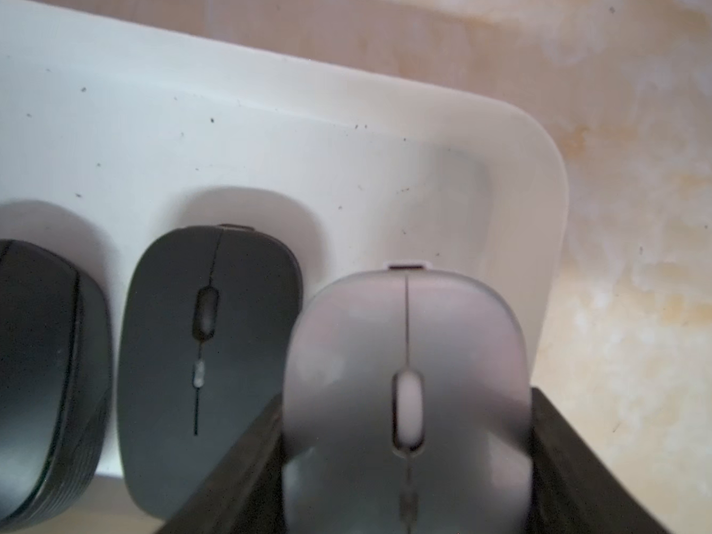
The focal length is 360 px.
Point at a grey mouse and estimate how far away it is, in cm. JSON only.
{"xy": [370, 416], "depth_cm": 7.0}
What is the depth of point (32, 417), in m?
0.11
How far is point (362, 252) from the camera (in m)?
0.14
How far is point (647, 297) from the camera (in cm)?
15.4
